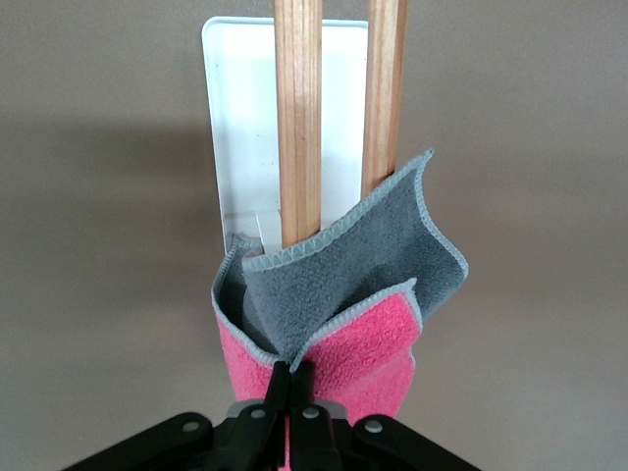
Is the distance from the camera to the point at (x=491, y=303) smaller than the distance from the camera to the flat white tray seen at (x=235, y=117)?
[1] No [2] Yes
=> [1]
Is the distance from the camera to the point at (x=237, y=162) smaller than the distance from the camera to the small fuzzy magenta-and-grey cloth seen at (x=339, y=304)?
[1] Yes [2] No
=> [2]
Is the distance from the camera to the point at (x=209, y=78) smaller than the distance from the camera to the point at (x=373, y=382)?
[1] No [2] Yes
=> [1]
Please tell me the depth of the point at (x=221, y=192) as seen from the camera.
[1] 25.0 centimetres [2] 16.5 centimetres
=> [1]
How far would I have to move to get from the small fuzzy magenta-and-grey cloth seen at (x=339, y=304) to the flat white tray seen at (x=235, y=117) in a straight line?
[1] 24.0 centimetres [2] 14.2 centimetres
=> [2]
Along the viewing direction, how far away is the point at (x=231, y=89)?
[1] 15.5 centimetres [2] 22.6 centimetres
=> [2]
What distance is the point at (x=39, y=69) from the camera at?
[1] 29.8 centimetres [2] 20.6 centimetres
=> [2]
